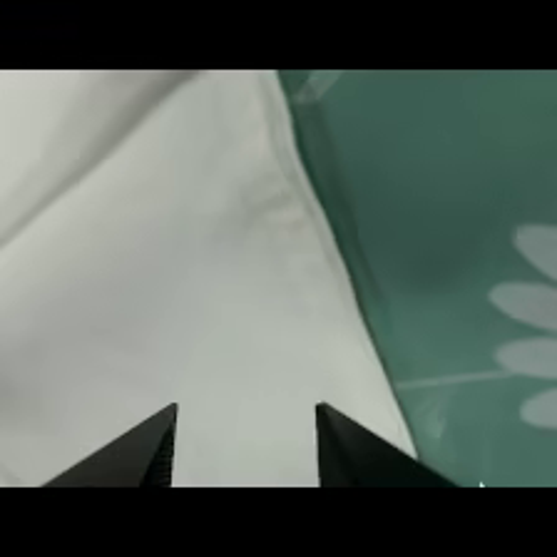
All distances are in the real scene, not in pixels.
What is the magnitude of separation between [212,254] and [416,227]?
97mm

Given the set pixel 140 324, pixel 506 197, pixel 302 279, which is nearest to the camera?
pixel 506 197

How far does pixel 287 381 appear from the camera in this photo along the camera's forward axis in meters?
0.25

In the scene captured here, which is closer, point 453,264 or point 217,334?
point 453,264

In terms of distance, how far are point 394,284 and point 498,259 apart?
0.04 m

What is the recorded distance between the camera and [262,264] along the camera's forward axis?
23.1cm

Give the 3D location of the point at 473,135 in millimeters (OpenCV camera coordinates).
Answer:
(64, -48, 158)

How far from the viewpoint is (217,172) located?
0.754 ft

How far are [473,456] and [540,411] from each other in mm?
34

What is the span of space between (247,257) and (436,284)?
81mm

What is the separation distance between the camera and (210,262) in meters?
0.25

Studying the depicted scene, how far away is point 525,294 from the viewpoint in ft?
0.54

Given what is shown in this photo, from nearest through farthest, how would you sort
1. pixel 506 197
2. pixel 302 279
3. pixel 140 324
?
pixel 506 197, pixel 302 279, pixel 140 324

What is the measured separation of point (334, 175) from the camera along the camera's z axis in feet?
0.63

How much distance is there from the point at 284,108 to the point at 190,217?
0.07m

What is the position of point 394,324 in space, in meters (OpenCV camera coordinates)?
(0.053, 0.005, 0.199)

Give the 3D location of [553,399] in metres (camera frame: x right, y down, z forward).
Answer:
(0.093, 0.027, 0.172)

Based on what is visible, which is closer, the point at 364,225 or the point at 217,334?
the point at 364,225

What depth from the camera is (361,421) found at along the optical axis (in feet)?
0.75

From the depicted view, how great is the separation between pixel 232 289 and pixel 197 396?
7.5 centimetres

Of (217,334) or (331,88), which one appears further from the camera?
(217,334)

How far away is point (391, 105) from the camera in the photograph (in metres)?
0.17

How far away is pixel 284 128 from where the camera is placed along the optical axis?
199mm
